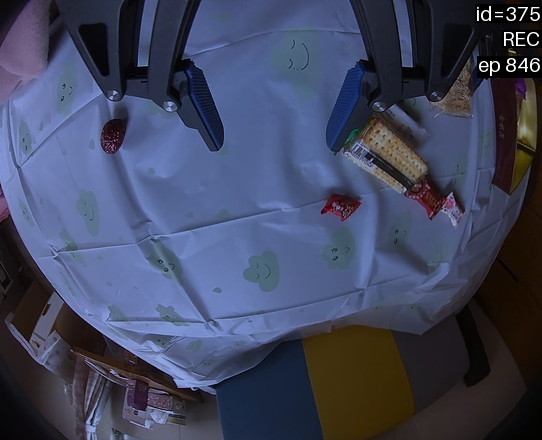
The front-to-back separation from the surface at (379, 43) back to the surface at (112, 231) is 5.9 inches.
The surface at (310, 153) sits 7.2 inches from the camera.
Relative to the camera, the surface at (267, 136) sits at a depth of 6.8 inches.
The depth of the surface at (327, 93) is 6.2 inches.
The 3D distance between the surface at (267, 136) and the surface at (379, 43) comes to 5.3 inches.
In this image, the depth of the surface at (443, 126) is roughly 7.0 inches.
